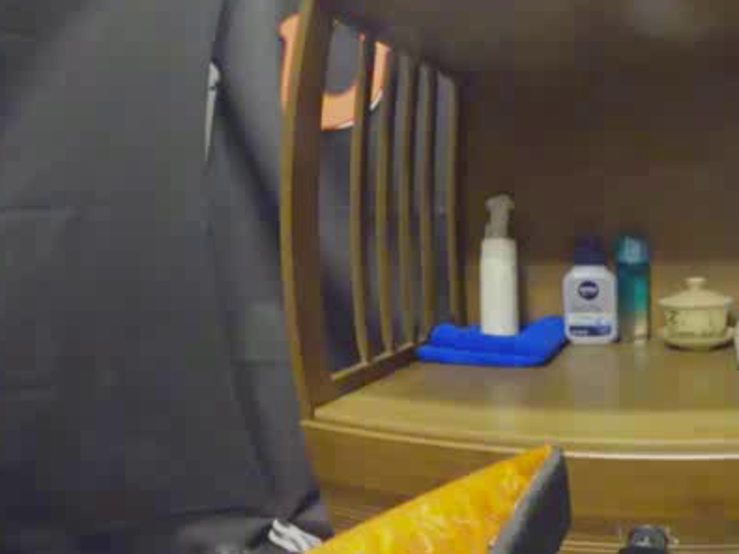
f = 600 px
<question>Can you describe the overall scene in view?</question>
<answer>A wooden cabinet with a slatted side holds a few bottles, some folded fabric and a small lidded pot on its shelf. Dark fabric hangs to the left of it. Part of an orange and dark grey object shows at the bottom edge.</answer>
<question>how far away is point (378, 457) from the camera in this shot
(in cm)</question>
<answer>Maybe 46.3 cm.</answer>
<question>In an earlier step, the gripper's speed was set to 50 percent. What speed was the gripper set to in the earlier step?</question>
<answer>The gripper's speed was set to 50 percent.</answer>
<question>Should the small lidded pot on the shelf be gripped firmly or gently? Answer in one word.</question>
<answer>Gently</answer>
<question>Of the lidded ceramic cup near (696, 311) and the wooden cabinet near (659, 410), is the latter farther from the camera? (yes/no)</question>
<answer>No.</answer>
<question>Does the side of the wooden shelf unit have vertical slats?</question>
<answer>Yes, the side of the shelf unit has vertical slats.</answer>
